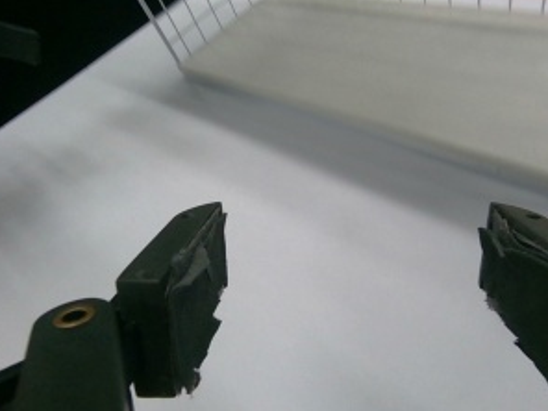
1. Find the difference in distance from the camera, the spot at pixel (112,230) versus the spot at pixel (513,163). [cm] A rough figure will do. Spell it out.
Eleven centimetres
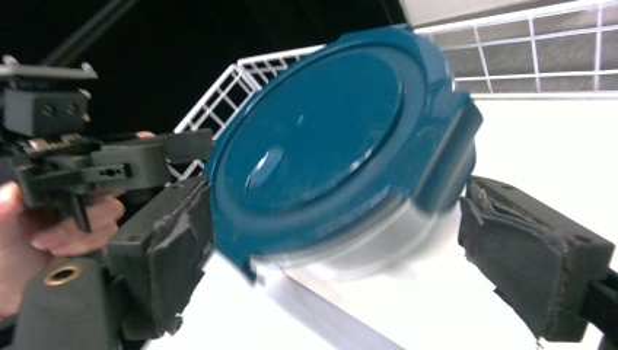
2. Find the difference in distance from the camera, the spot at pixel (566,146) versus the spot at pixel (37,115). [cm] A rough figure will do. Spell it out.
Thirteen centimetres
